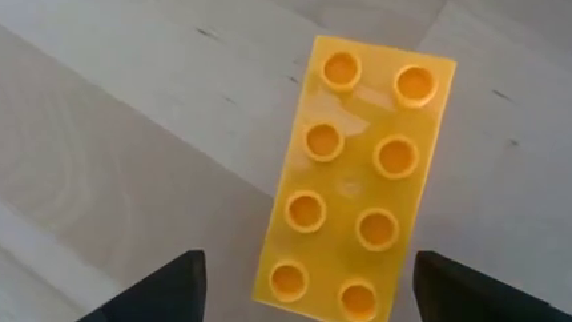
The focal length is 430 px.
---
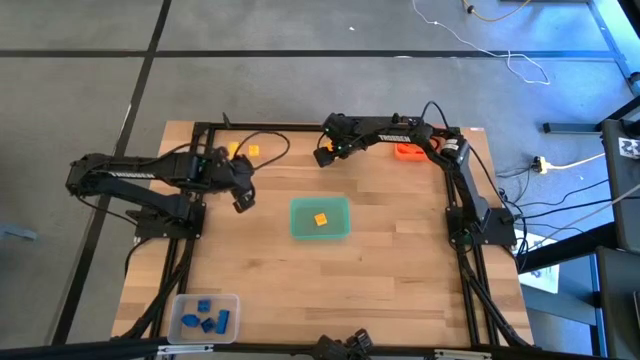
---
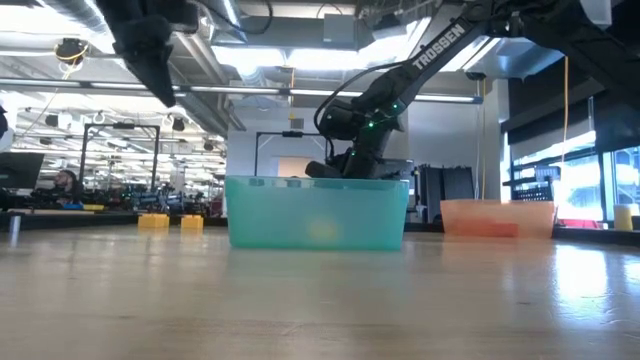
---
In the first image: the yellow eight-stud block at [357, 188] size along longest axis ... 61 millimeters
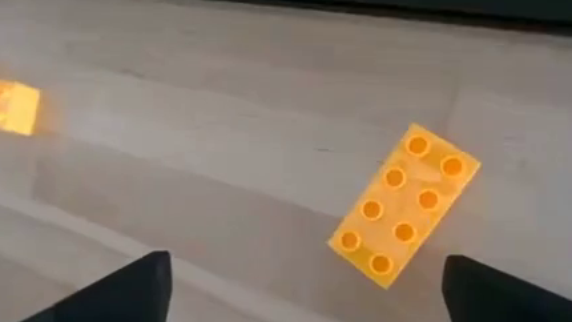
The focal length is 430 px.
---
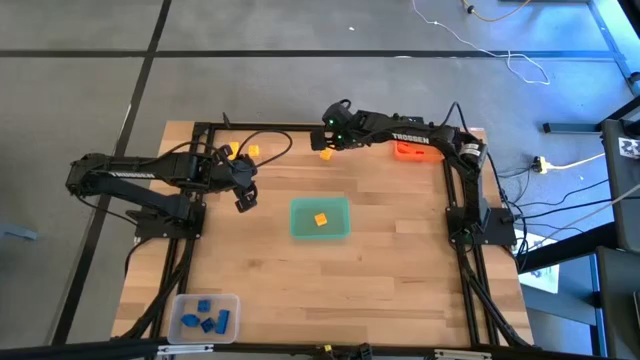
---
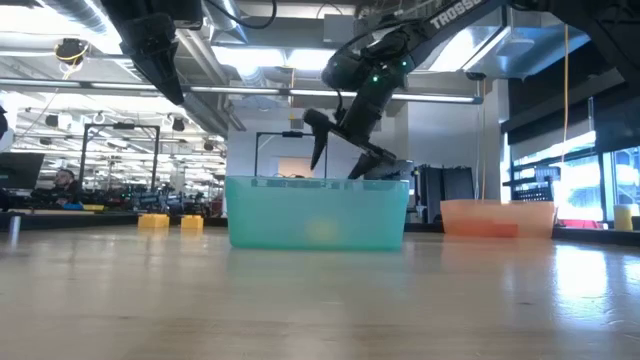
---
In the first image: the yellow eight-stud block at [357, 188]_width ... 31 millimeters
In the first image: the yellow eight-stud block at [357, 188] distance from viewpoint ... 94 millimeters
